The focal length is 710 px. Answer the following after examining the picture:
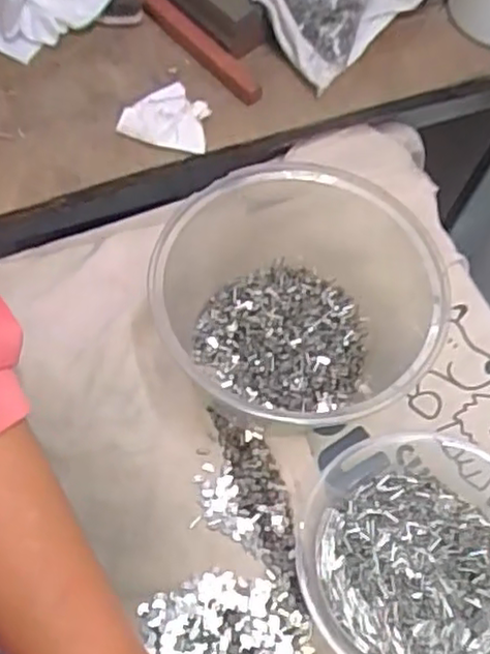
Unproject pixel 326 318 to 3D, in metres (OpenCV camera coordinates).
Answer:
(0.046, -0.004, 0.416)

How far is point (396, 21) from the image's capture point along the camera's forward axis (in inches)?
19.03

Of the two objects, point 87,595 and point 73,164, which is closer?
point 87,595

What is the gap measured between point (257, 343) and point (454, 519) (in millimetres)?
141

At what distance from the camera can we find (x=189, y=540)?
0.357m

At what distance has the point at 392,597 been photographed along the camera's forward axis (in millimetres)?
335

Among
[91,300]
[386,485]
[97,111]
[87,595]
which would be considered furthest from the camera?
[97,111]

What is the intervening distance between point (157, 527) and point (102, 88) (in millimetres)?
271

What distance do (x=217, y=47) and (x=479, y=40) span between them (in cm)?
16.8

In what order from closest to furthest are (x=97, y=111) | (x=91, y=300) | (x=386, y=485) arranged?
(x=386, y=485)
(x=91, y=300)
(x=97, y=111)

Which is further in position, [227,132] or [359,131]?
[359,131]

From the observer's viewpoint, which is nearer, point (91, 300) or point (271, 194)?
point (91, 300)

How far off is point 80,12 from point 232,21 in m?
0.093

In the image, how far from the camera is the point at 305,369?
1.325 feet

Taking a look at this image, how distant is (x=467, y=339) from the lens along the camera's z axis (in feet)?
1.421

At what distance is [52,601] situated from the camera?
0.824 ft

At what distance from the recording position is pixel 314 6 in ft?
1.464

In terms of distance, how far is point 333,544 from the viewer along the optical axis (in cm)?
34.5

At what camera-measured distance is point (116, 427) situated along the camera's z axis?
1.253 ft

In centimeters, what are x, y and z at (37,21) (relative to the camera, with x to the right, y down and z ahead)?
(-12.9, -18.8, 44.9)

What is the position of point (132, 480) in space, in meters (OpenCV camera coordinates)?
(-0.060, 0.083, 0.370)

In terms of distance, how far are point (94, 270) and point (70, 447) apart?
0.106 m

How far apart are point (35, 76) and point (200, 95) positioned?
0.344 feet
